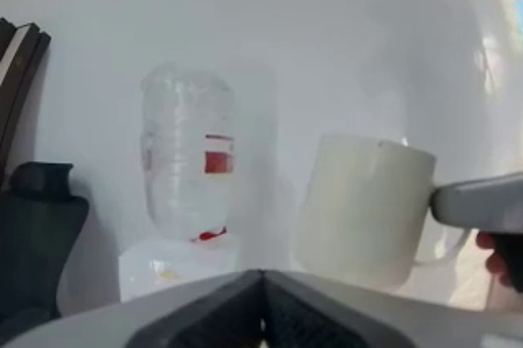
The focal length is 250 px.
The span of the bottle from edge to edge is 0.241 m.
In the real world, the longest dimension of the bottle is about 0.434 m.
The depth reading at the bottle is 0.601 m.
